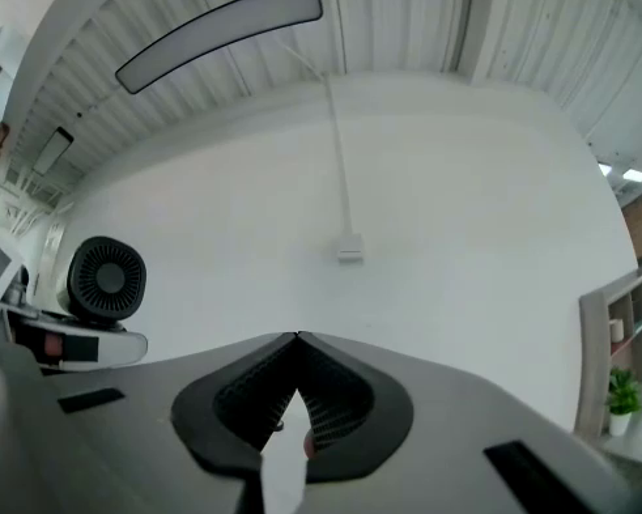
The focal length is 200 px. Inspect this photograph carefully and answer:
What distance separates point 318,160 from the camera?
2.737 feet

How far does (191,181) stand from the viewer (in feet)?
3.050

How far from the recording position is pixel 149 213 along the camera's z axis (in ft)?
3.008

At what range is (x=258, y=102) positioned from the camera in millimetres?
1063

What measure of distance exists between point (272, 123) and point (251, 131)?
0.134 m

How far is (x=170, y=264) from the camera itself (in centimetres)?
78.9

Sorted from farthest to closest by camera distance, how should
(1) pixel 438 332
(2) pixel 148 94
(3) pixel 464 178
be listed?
(2) pixel 148 94
(3) pixel 464 178
(1) pixel 438 332

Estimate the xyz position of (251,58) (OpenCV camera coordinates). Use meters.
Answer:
(-0.417, -1.276, 0.856)

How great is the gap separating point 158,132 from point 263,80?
1.101 metres

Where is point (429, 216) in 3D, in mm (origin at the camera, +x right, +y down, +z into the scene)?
(410, -144, 695)

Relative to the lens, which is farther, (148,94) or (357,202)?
(148,94)

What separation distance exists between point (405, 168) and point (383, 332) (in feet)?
2.132

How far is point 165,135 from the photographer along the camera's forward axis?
1.176 m

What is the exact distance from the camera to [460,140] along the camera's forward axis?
0.768 meters

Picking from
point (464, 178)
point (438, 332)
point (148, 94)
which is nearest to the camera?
point (438, 332)

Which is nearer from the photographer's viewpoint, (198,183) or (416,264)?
(416,264)

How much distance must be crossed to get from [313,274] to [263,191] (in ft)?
1.445

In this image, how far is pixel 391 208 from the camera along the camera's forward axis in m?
0.723

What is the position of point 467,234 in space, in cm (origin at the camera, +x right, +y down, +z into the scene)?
(54.5, -7.0, 65.5)

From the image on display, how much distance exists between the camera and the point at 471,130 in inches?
30.66

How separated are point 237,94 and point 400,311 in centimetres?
170.0

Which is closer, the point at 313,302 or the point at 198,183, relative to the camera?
the point at 313,302

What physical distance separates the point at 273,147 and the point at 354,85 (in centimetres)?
69.6
